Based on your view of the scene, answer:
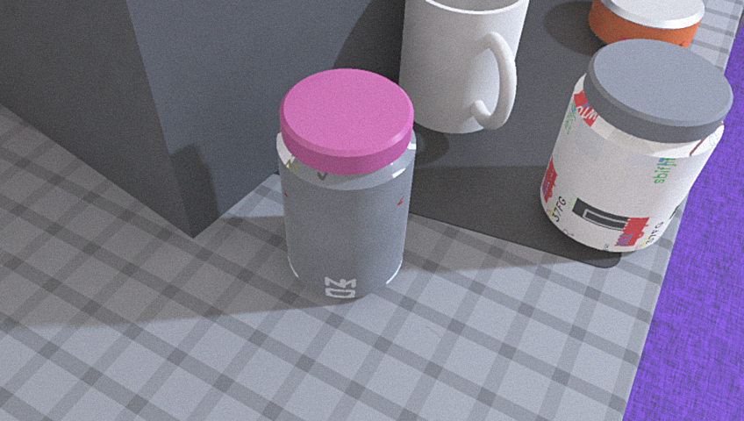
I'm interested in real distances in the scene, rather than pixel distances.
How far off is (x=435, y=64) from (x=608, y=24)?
189 millimetres

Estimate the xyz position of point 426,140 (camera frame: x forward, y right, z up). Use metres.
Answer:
(0.442, 0.038, 0.049)

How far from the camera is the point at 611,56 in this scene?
1.110 ft

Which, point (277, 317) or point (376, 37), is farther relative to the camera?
point (376, 37)

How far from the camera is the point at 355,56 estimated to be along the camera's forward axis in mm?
429

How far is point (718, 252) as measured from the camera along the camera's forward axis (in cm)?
152.4

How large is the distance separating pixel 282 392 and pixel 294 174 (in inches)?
4.39

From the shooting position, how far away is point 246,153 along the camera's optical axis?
0.380m

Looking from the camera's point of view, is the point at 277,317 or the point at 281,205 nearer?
the point at 277,317

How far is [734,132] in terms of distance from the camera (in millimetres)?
1819

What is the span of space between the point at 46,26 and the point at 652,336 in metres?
1.343

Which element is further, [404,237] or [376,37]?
[376,37]

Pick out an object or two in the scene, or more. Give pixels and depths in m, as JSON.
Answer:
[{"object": "jar", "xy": [633, 143], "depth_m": 0.319}, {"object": "mug", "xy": [461, 61], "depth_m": 0.403}]

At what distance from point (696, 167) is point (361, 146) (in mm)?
182

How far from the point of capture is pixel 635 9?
49.9 centimetres

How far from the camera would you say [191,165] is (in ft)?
1.128

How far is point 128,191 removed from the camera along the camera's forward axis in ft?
1.302

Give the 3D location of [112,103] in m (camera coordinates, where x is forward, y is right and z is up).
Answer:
(0.330, -0.135, 0.056)
